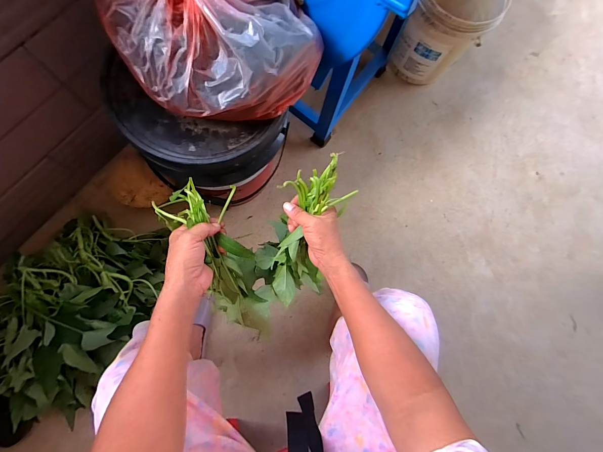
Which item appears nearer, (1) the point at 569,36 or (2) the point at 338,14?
(2) the point at 338,14

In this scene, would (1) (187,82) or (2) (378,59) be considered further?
(2) (378,59)

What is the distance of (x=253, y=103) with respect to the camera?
421 mm

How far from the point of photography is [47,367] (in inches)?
23.19

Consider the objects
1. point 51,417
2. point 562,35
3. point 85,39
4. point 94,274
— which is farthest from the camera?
point 562,35

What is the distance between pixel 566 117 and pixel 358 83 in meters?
0.77

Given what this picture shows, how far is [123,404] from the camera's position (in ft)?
0.97

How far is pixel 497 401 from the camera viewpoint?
0.82 m

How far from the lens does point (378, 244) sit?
876 mm

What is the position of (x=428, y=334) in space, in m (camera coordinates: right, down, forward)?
(0.176, 0.151, 0.398)

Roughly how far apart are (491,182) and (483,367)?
0.57 meters

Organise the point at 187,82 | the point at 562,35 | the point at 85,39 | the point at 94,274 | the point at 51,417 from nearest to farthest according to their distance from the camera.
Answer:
the point at 187,82, the point at 85,39, the point at 94,274, the point at 51,417, the point at 562,35

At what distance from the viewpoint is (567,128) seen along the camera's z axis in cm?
99.3

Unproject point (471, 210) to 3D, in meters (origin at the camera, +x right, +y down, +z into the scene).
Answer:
(0.541, -0.049, 0.914)

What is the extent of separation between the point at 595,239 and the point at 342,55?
107.2 centimetres

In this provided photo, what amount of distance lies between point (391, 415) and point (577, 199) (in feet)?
3.58

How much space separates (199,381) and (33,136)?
61.7 cm

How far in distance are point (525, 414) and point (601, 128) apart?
3.282 ft

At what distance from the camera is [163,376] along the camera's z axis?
31.4 cm

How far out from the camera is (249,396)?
0.76 meters

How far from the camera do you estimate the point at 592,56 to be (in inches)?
41.93

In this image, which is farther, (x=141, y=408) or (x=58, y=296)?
(x=58, y=296)

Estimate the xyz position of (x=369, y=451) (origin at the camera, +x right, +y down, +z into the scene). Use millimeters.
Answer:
(92, 304, 386)
